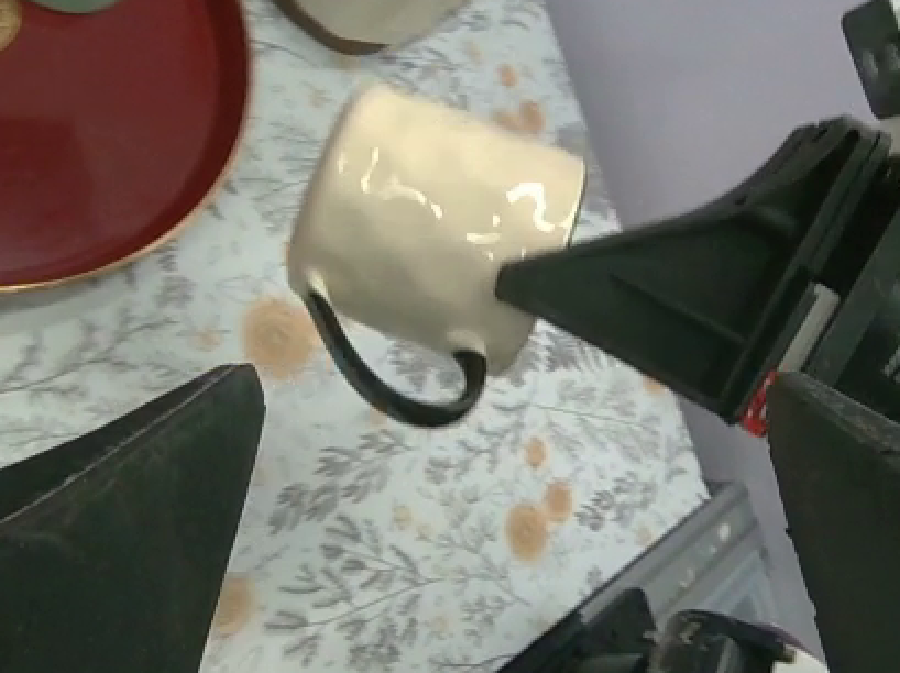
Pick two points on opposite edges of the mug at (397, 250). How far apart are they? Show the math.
True size ≈ 6.8 cm
Endpoints: (300, 211), (493, 290)
Apparent size = √((493 − 300)² + (290 − 211)²) = 209 px
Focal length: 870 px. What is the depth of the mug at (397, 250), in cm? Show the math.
Depth = focal length × true size ÷ apparent size = 870 × 6.8 ÷ 209 = 28.3 cm
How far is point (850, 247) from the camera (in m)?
0.268
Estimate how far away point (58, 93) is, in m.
0.421
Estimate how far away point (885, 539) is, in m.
0.102
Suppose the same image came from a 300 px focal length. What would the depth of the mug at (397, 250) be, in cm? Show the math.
Depth = focal length × true size ÷ apparent size = 300 × 6.8 ÷ 209 = 9.8 cm
